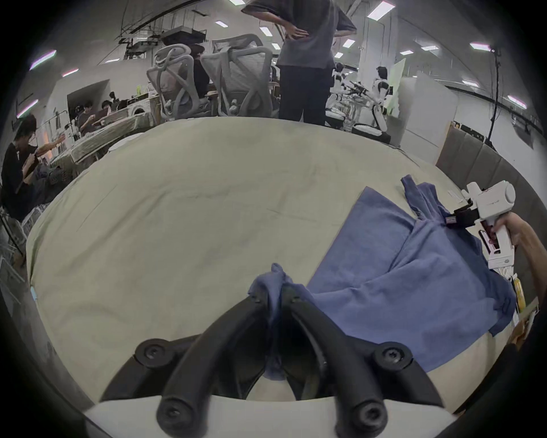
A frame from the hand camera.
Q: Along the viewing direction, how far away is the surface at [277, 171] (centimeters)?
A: around 33.3 cm
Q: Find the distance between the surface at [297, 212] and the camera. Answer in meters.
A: around 0.243 m
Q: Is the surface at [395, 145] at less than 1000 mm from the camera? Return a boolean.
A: false
